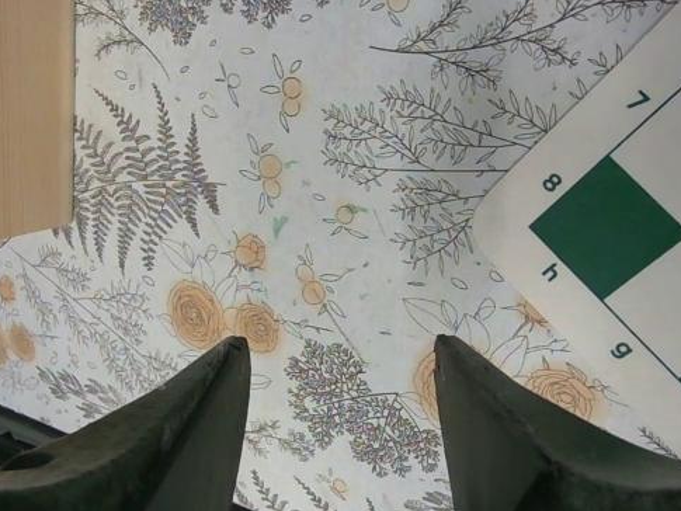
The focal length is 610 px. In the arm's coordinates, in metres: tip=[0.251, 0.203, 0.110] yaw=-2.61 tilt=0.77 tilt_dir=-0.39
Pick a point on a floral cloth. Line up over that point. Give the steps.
Floral cloth: pixel (327, 72)
Spot straight below the gripper: (480, 254)
Offset right in the image ≈ -0.067 m
Offset up in the image ≈ 0.069 m
Image right, in the arm's axes = (cos(yaw), sin(yaw)) = (cos(-2.61), sin(-2.61)) = (-0.862, -0.507)
Image up, in the arm's axes = (-sin(yaw), cos(yaw)) = (0.507, -0.862)
Move = offset right × image right + offset up × image up = -0.067 × (-0.862, -0.507) + 0.069 × (0.507, -0.862) = (0.093, -0.026) m
New position = tip + move = (0.251, 0.203) + (0.093, -0.026) = (0.344, 0.177) m
Length of the move = √(0.093² + (-0.026)²) = 0.097 m
Lined up before moving (within 0.02 m)? 0.097 ≥ 0.02, so no
